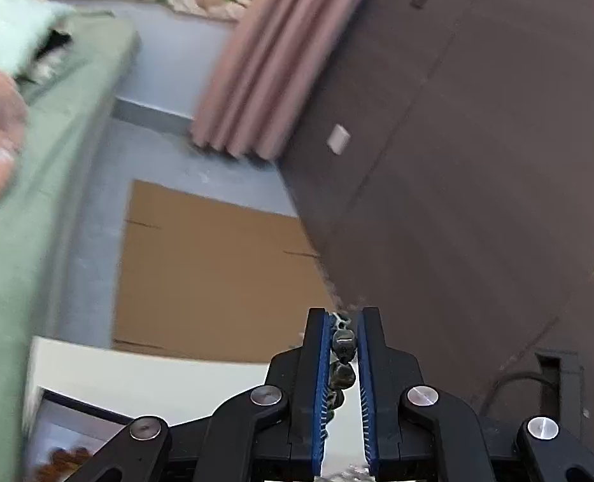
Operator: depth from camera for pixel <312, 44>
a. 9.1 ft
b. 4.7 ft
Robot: b.
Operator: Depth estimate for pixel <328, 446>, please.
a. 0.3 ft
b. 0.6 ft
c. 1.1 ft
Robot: c.
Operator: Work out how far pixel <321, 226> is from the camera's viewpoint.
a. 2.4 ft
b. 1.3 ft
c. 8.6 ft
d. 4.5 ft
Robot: d.
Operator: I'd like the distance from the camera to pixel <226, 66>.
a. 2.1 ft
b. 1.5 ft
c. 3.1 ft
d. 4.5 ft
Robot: d.
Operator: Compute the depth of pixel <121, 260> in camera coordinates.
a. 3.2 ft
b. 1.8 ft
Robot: a.
